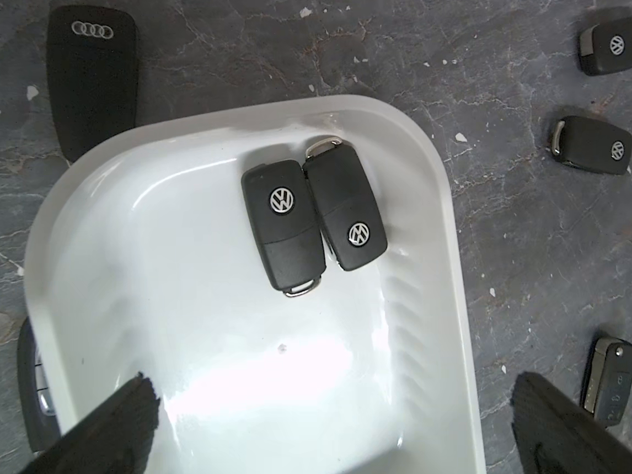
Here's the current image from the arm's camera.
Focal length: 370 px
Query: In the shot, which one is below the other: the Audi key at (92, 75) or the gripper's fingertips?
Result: The gripper's fingertips
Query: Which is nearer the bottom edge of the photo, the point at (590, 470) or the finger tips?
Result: The point at (590, 470)
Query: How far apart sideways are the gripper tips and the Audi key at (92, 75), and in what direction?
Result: 10.4 centimeters to the left
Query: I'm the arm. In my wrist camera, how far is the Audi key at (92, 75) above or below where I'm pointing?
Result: 5.7 centimeters up
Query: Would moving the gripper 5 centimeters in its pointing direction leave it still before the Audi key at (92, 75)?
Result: Yes
